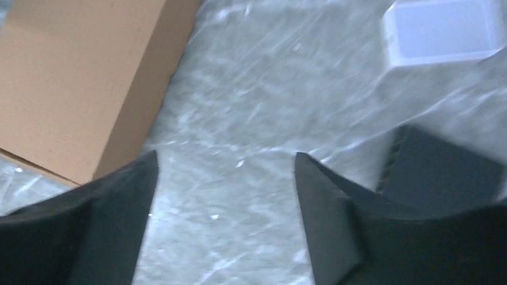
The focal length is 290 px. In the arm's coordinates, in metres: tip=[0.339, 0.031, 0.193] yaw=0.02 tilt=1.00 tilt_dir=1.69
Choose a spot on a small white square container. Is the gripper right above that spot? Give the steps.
Small white square container: pixel (442, 28)
Where the gripper would land: (258, 159)
Error right in the image: about 0.201 m
Error up in the image: about 0.138 m
Image right, in the arm's axes = (cos(yaw), sin(yaw)) = (cos(0.02), sin(0.02)) = (1.000, 0.020)
Image up, in the arm's axes = (-sin(yaw), cos(yaw)) = (-0.020, 1.000)
Move = error right * image right + error up * image up = 0.201 * (1.000, 0.020) + 0.138 * (-0.020, 1.000) = (0.198, 0.142) m
New position = tip + move = (0.339, 0.031) + (0.198, 0.142) = (0.537, 0.173) m
Length of the move = sqrt(0.198^2 + 0.142^2) = 0.244 m
Lined up (within 0.02 m)? 0.244 >= 0.02, so no
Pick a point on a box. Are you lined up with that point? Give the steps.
Box: pixel (61, 110)
Where the gripper would land: (258, 159)
Error right in the image: about -0.204 m
Error up in the image: about 0.051 m
Image right, in the arm's axes = (cos(yaw), sin(yaw)) = (cos(0.02), sin(0.02)) = (1.000, 0.020)
Image up, in the arm's axes = (-sin(yaw), cos(yaw)) = (-0.020, 1.000)
Move = error right * image right + error up * image up = -0.204 * (1.000, 0.020) + 0.051 * (-0.020, 1.000) = (-0.205, 0.047) m
New position = tip + move = (0.339, 0.031) + (-0.205, 0.047) = (0.134, 0.078) m
Length of the move = sqrt((-0.205)^2 + 0.047^2) = 0.210 m
Lined up (within 0.02 m)? 0.210 >= 0.02, so no
